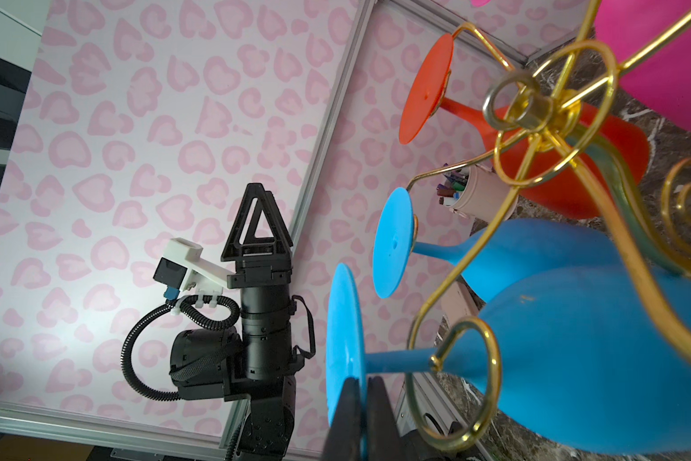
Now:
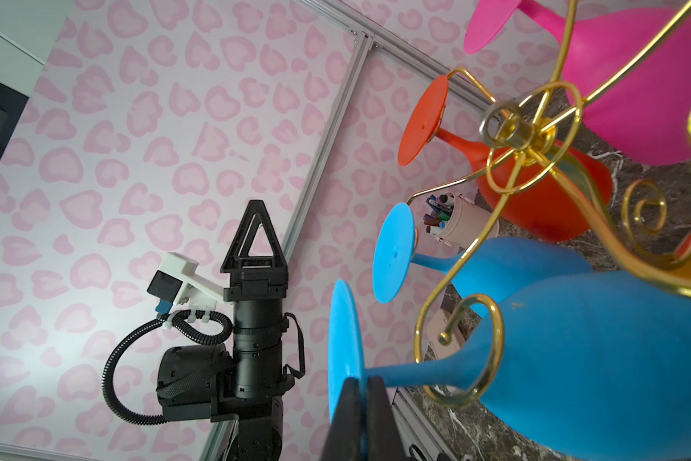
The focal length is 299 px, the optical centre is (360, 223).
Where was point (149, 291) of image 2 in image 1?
[155, 278]
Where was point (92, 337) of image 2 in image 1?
[118, 315]
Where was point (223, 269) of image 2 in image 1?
[223, 258]
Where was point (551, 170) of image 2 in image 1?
[572, 162]
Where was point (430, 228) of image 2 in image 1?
[443, 199]
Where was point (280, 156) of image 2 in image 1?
[285, 128]
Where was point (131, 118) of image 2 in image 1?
[131, 97]
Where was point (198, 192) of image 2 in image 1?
[205, 170]
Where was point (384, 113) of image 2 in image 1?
[393, 75]
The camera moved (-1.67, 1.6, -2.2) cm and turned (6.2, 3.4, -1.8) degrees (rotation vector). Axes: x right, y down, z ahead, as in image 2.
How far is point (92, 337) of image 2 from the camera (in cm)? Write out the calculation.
Match in image 1: (118, 315)
Lens distortion: small, but non-square pixels can throw off triangulation
Estimated depth ≈ 60.4 cm
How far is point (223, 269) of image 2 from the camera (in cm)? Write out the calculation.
Match in image 1: (223, 258)
Lens distortion: small
Corrected for the turn = (223, 258) rotated by (-6.2, -3.4, 1.8) degrees = (196, 288)
Disparity in x = 196 − 223 = -27 px
Pixels from centre = 196 − 360 = -164 px
Depth = (focal length × move right − pixels from centre × move ahead) / disparity = (299 × (-1.67) − (-164) × (-2.2)) / (-27) = (-499.33 − 360.8) / (-27) = -860.13 / (-27) = 31.9 cm
